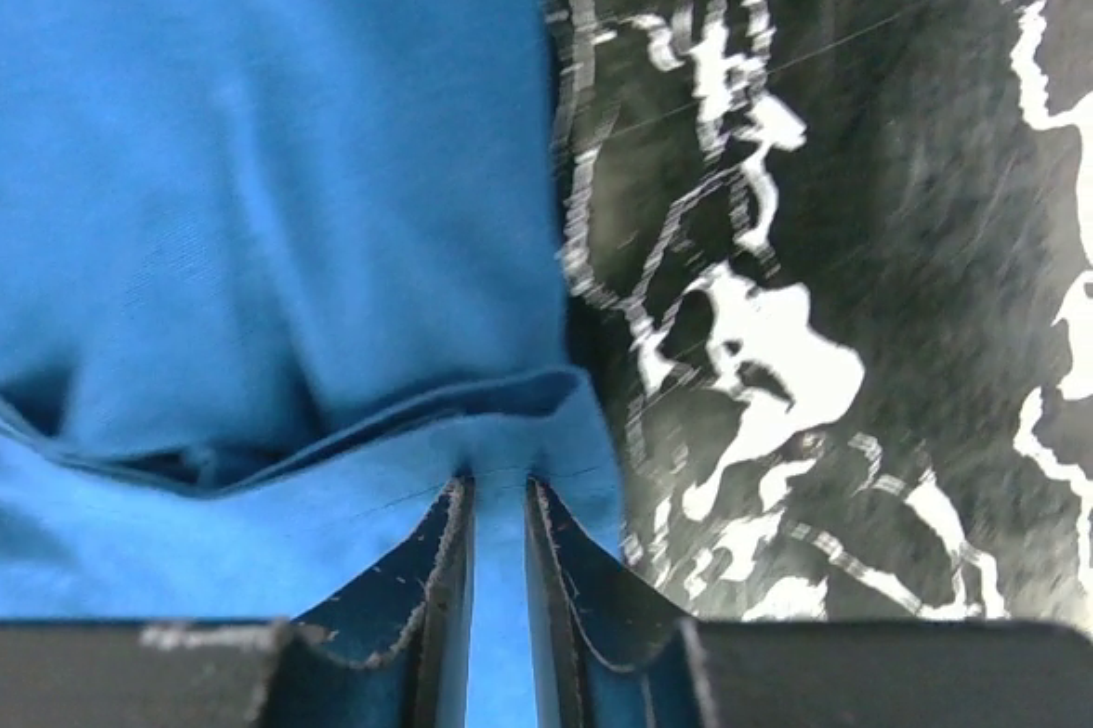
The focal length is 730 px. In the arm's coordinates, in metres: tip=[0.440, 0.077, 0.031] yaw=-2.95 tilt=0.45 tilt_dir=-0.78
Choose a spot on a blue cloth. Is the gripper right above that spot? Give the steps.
Blue cloth: at (231, 225)
Spot straight below the gripper: (507, 474)
Gap right in the image ≈ -0.054 m
Gap up in the image ≈ 0.051 m
Image right, in the arm's axes = (cos(yaw), sin(yaw)) = (cos(-2.95), sin(-2.95)) = (-0.982, -0.190)
Image up, in the arm's axes = (-sin(yaw), cos(yaw)) = (0.190, -0.982)
Move = gap right × image right + gap up × image up = -0.054 × (-0.982, -0.190) + 0.051 × (0.190, -0.982) = (0.063, -0.040) m
Target = tip + move = (0.440, 0.077) + (0.063, -0.040) = (0.503, 0.037) m
Distance to move = √(0.063² + (-0.040)²) = 0.075 m
Lined up (within 0.02 m)? 0.075 ≥ 0.02, so no
